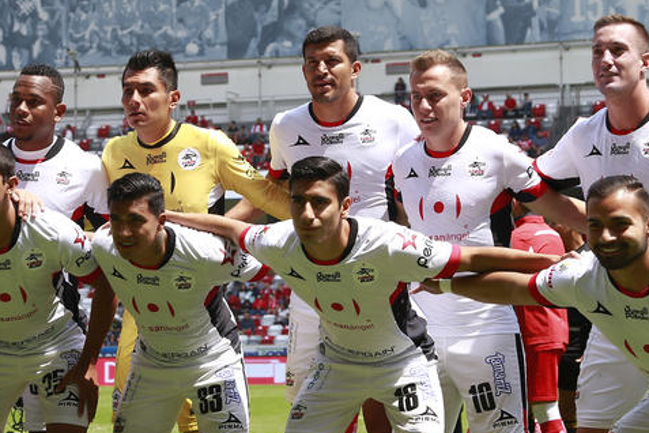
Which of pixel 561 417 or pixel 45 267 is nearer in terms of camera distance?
pixel 45 267

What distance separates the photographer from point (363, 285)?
627cm

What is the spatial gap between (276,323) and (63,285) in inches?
1253

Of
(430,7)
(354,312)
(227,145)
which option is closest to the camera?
(354,312)

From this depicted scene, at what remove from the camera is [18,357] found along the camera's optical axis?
6739 millimetres

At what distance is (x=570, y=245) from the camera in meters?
8.54

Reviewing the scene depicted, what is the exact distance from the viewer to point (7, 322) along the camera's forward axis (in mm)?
6759

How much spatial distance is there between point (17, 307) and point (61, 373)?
40 cm

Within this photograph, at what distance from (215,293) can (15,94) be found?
1634 millimetres

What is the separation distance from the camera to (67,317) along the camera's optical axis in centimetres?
699

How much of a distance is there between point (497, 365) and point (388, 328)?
0.76 meters

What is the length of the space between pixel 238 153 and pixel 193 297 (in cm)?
121

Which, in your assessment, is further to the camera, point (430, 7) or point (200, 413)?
point (430, 7)

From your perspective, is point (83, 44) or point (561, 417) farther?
point (83, 44)

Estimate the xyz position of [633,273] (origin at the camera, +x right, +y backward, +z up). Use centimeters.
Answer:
(123, -578, -23)

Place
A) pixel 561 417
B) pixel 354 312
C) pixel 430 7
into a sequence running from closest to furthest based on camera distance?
1. pixel 354 312
2. pixel 561 417
3. pixel 430 7

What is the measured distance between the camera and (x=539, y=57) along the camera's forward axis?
45.8 m

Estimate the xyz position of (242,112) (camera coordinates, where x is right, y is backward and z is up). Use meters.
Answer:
(-2.69, -46.78, 3.42)

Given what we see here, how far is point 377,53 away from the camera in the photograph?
1816 inches

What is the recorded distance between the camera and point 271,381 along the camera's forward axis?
3326 centimetres

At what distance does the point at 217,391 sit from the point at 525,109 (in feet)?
126

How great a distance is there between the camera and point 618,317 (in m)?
5.92

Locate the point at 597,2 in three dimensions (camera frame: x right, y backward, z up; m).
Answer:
(8.42, -45.25, 6.61)
